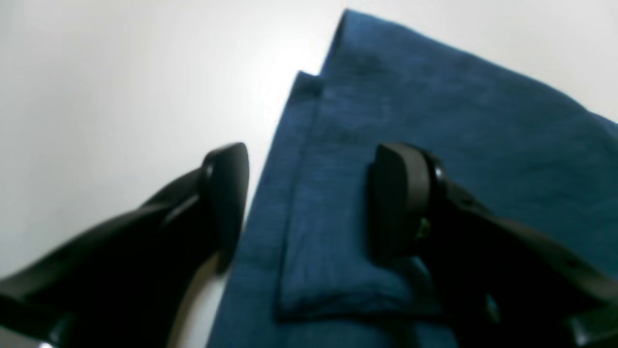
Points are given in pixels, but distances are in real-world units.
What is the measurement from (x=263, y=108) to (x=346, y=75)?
4.8 centimetres

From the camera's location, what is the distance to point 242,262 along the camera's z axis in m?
0.100

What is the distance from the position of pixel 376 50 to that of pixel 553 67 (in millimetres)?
106

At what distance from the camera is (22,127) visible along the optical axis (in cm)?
12.0

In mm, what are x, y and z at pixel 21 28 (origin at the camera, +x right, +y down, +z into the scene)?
(-151, -76, 131)

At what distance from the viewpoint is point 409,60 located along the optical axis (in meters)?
0.146

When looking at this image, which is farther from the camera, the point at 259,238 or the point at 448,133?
the point at 448,133

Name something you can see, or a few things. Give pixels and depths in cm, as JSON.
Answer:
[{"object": "white table", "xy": [96, 87], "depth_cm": 12.8}, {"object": "T-shirt", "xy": [434, 121], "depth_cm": 14.5}]

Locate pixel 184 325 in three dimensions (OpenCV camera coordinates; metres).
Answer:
(-0.053, 0.060, 0.106)

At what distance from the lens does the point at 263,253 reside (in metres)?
0.102

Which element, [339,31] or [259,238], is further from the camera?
[339,31]

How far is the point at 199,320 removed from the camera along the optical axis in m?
0.107

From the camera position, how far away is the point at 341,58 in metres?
0.142

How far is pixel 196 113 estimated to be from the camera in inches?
5.03

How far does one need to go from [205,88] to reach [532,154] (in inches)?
6.99

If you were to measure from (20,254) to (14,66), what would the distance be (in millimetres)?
93

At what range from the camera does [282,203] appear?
10.9cm
